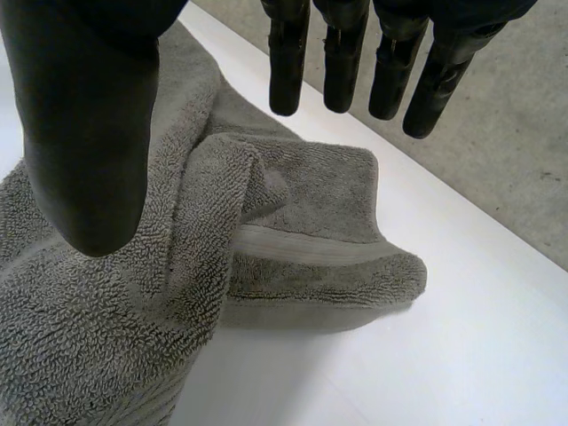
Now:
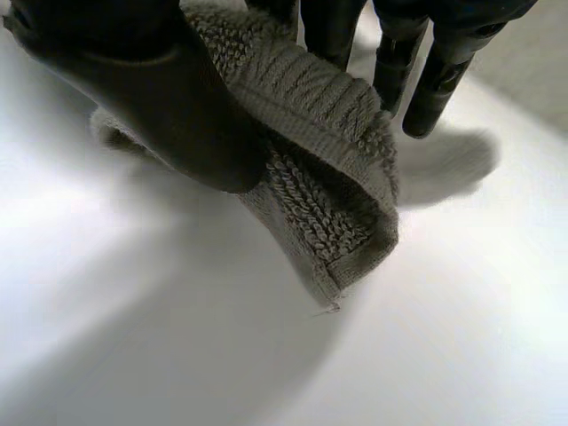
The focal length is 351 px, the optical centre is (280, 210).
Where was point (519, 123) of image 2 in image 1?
[470, 214]
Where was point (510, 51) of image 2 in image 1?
[461, 147]
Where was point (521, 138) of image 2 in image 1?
[470, 232]
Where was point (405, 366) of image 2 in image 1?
out of view
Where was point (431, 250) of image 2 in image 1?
[357, 384]
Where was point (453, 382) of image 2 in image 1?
out of view
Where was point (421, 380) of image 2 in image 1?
out of view
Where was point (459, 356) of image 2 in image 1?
out of view
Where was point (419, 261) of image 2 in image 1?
[342, 398]
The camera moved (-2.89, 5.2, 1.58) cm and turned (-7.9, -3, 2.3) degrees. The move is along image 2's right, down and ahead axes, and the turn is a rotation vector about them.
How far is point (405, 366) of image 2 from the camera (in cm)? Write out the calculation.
Same point in image 1: out of view, so can't triangulate
Depth by eye ≈ 15.9 cm
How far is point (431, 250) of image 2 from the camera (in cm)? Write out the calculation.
Same point in image 1: (357, 384)
Lens distortion: small
Corrected for the turn = (357, 384) rotated by (7.9, 3, -2.3) degrees = (377, 326)
Parallax in y = 326 - 250 = 76 px
Pixels from centre = 326 - 210 = 116 px
Depth = (focal length * move down - pixels from centre * move ahead) / parallax = (351 * 5.2 - 116 * 1.58) / 76 = (1825.2 - 183.28) / 76 = 1641.92 / 76 = 21.6 cm
